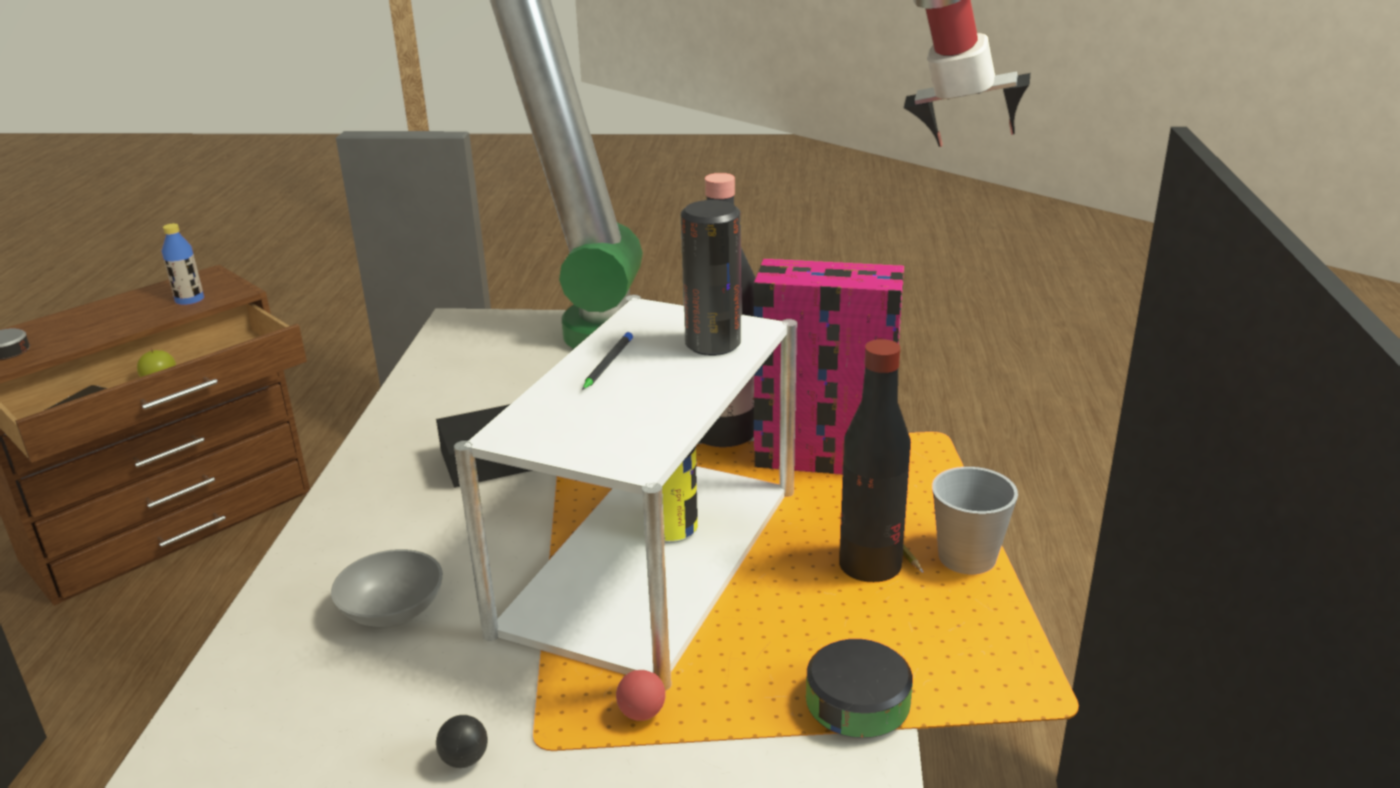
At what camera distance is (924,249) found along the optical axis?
416.6 centimetres

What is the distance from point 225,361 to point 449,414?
122.2 centimetres

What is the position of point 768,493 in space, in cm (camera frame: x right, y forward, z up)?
(7.1, 119.4, -10.3)

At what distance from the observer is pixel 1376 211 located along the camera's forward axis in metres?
3.78

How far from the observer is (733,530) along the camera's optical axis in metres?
1.14

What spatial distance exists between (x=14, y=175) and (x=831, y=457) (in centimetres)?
524.3

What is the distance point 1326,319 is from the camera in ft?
3.29

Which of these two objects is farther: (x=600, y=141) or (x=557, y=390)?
(x=600, y=141)

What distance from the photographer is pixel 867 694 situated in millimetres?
898

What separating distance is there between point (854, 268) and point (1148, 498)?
604 mm

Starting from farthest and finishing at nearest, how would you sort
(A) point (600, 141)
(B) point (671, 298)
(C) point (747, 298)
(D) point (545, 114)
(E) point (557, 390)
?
(A) point (600, 141), (B) point (671, 298), (D) point (545, 114), (C) point (747, 298), (E) point (557, 390)

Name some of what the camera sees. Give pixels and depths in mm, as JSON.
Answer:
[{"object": "box", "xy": [823, 352], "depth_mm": 1171}, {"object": "pen", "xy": [607, 360], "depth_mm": 1037}]

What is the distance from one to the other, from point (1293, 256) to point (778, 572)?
565 millimetres

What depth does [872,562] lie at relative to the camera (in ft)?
3.49

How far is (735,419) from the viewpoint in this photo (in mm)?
1278

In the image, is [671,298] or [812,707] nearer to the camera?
[812,707]

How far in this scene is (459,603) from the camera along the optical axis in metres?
1.07

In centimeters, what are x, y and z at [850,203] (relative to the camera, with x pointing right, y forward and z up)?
(60.4, 461.3, 76.4)
